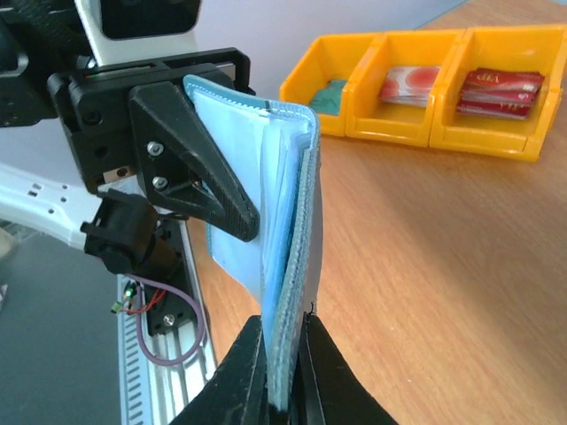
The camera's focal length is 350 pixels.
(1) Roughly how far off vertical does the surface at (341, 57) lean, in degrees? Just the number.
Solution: 10
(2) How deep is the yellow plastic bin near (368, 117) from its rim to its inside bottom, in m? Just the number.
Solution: 0.073
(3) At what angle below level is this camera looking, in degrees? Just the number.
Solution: 49
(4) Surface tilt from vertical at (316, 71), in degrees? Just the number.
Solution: 4
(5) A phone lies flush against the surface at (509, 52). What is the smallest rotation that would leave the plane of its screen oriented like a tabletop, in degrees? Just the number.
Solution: 80
